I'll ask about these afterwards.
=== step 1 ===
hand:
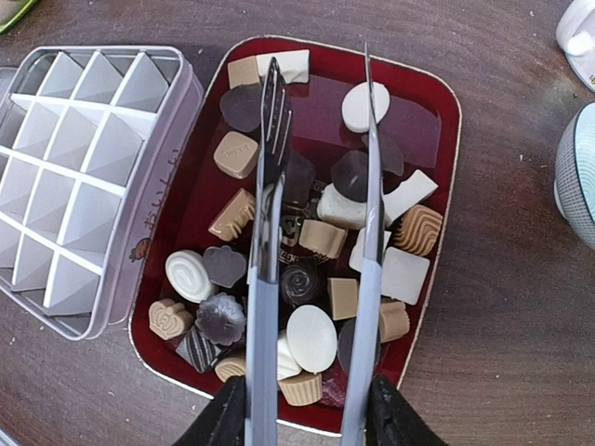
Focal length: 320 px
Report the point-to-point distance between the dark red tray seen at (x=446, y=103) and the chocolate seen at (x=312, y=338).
~17.4 cm

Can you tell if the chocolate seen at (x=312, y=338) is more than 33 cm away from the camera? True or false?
false

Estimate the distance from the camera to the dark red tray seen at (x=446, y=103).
~19.1 cm

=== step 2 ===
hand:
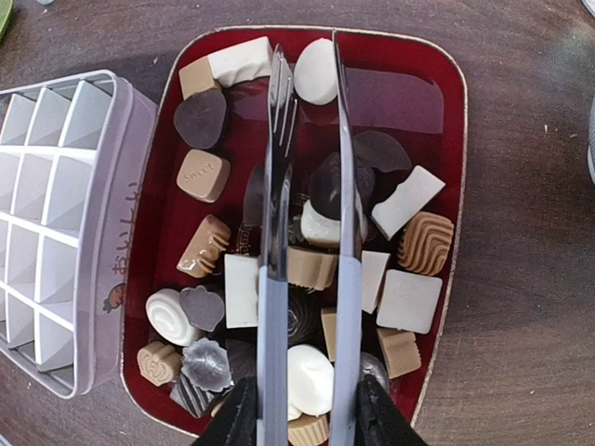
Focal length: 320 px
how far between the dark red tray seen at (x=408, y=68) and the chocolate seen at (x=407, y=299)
~12.5 cm

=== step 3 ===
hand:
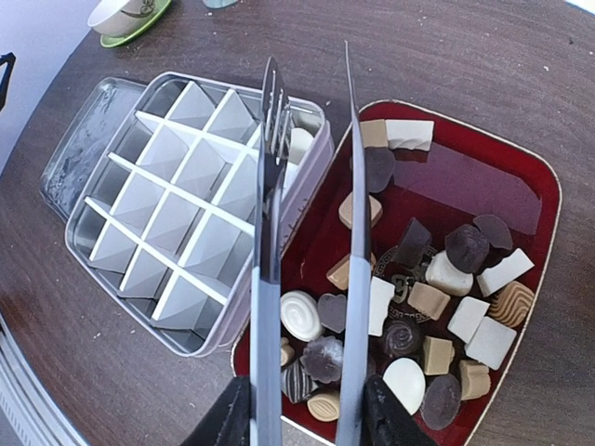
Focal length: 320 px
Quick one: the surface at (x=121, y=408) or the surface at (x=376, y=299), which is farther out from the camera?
the surface at (x=121, y=408)

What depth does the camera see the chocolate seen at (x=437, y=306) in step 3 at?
~17.2 cm

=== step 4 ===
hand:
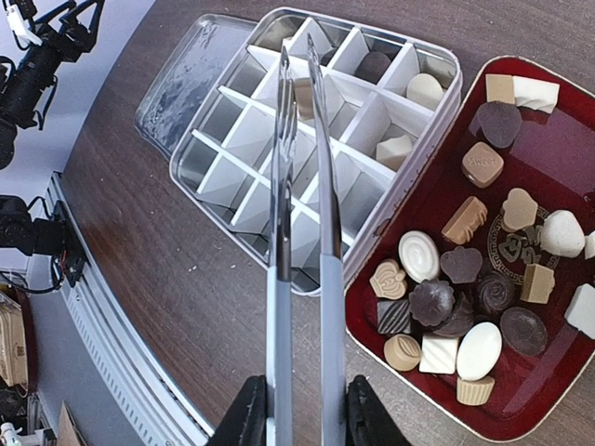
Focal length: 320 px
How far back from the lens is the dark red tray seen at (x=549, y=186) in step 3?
~18.0 cm

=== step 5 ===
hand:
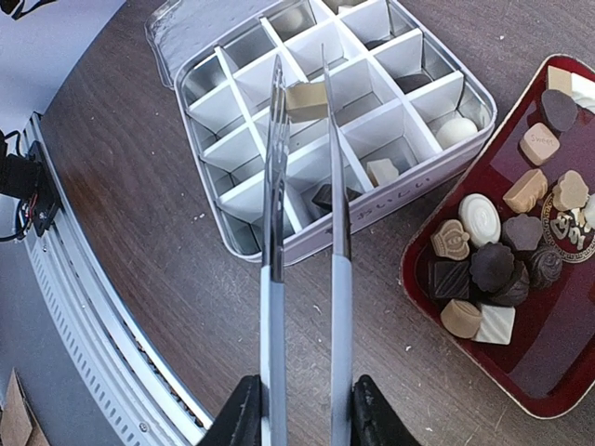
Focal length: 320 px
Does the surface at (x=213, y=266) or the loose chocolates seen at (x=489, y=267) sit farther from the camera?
the surface at (x=213, y=266)

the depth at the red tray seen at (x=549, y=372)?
~15.2 cm

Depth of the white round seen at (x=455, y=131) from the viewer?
~18.2 cm

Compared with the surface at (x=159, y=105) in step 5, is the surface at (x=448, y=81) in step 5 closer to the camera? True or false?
true

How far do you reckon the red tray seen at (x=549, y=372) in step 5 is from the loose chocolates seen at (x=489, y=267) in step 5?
~9.6 cm

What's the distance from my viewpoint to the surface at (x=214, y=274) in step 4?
~28.8 cm

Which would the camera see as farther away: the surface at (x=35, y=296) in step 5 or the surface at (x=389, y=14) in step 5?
the surface at (x=35, y=296) in step 5

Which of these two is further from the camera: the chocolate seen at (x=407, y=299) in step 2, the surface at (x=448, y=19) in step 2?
the surface at (x=448, y=19) in step 2

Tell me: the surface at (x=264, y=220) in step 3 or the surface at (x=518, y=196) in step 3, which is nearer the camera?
the surface at (x=264, y=220) in step 3

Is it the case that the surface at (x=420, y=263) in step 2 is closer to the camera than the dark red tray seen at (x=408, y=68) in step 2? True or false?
true

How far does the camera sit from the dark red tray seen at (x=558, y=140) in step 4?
~17.0 cm

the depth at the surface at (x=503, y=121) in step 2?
~15.2 cm

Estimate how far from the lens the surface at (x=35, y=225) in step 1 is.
~16.0 cm

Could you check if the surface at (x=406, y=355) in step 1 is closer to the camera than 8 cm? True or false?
false

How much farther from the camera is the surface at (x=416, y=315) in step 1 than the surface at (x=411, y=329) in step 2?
3.1 cm

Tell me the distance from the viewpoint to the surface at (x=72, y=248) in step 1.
~15.6 cm

